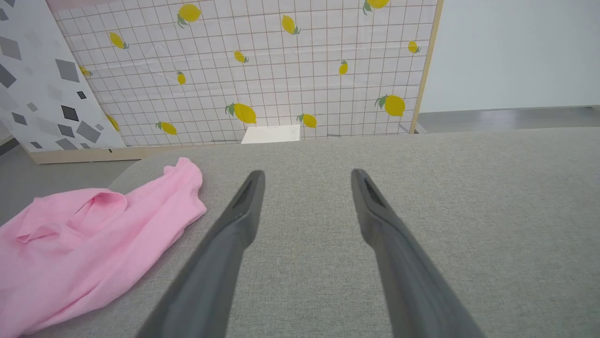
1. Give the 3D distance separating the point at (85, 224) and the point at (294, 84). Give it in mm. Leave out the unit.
725
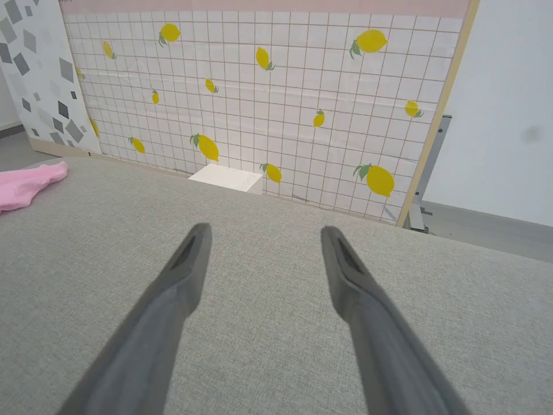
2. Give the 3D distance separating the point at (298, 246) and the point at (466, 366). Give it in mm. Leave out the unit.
180
